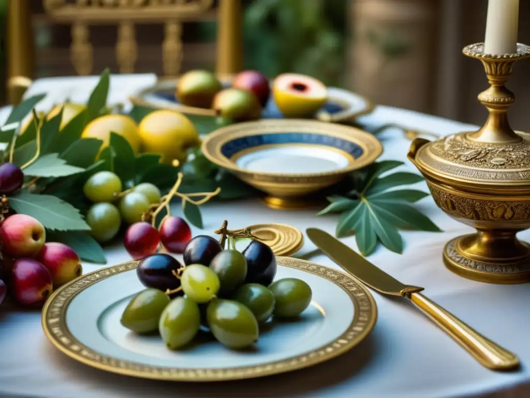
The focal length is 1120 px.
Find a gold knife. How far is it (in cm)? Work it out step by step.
Position in the image: (414, 295)
Edge pixels: (306, 229), (514, 368)
Apparent size = sqrt((514 - 306)^2 + (368 - 229)^2) = 250 px
True size ≈ 17.6 cm
Distance = focal length * true size / apparent size = 1120 * 17.6 / 250 = 78.8 cm
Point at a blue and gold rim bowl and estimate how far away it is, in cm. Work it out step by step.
Position in the image: (292, 141)
Edge pixels: (203, 152), (379, 154)
Apparent size = sqrt((379 - 203)^2 + (154 - 152)^2) = 176 px
True size ≈ 16.8 cm
Distance = focal length * true size / apparent size = 1120 * 16.8 / 176 = 106.9 cm
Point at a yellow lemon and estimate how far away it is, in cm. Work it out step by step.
Position in the image: (55, 111)
Edge pixels: (22, 125), (86, 106)
Apparent size = sqrt((86 - 22)^2 + (125 - 106)^2) = 67 px
True size ≈ 6.4 cm
Distance = focal length * true size / apparent size = 1120 * 6.4 / 67 = 107.0 cm
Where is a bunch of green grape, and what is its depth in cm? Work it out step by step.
Position in the image: (213, 294)
Edge pixels: (129, 303), (310, 287)
Apparent size = sqrt((310 - 129)^2 + (303 - 287)^2) = 182 px
True size ≈ 11.8 cm
Distance = focal length * true size / apparent size = 1120 * 11.8 / 182 = 72.6 cm
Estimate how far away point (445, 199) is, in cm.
84.2
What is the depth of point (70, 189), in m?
0.934
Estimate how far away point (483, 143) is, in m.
0.835
